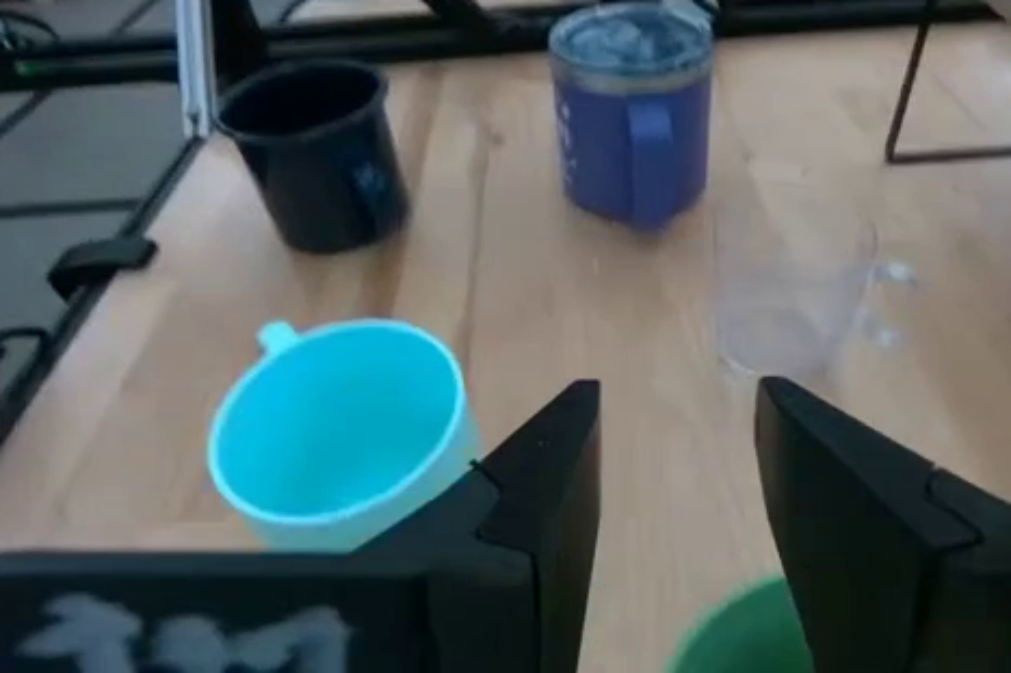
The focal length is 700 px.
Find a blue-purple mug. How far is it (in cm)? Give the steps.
Pixel: (628, 46)
Edges: (631, 3), (631, 226)
Size in the image = 226 - 3 = 223 px
True size: about 14.3 cm
Depth = focal length * true size / size in the image = 700 * 14.3 / 223 = 44.9 cm
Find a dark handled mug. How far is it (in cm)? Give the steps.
Pixel: (349, 193)
Edges: (294, 61), (329, 252)
Size in the image = sqrt((329 - 294)^2 + (252 - 61)^2) = 194 px
True size: about 12.6 cm
Depth = focal length * true size / size in the image = 700 * 12.6 / 194 = 45.5 cm
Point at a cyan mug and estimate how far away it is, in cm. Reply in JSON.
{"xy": [343, 444], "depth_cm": 29.0}
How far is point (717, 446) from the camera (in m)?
0.327
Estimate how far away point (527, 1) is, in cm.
70.9
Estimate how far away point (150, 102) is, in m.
2.377
